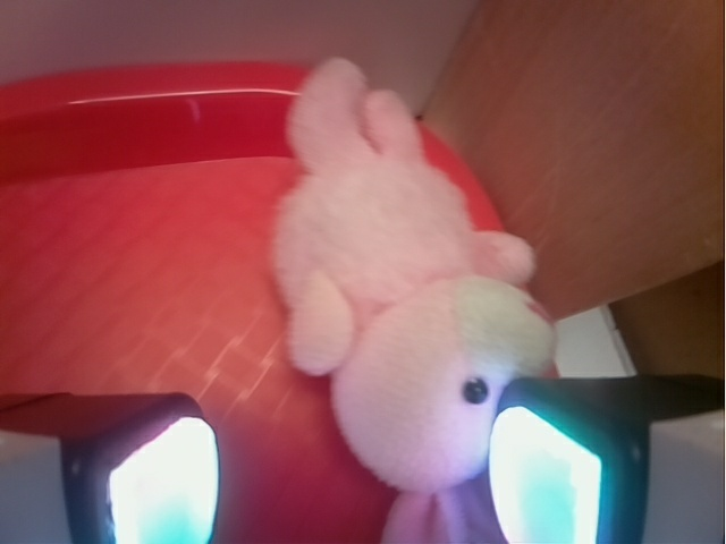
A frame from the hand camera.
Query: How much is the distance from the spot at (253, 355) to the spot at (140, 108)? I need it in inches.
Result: 2.4 inches
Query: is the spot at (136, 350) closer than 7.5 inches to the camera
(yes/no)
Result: yes
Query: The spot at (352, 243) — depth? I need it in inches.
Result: 2.7 inches
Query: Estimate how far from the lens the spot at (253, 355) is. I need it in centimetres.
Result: 8.3 centimetres
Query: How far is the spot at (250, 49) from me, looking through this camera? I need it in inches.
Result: 3.5 inches
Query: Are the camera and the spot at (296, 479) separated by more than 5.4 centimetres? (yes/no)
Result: yes
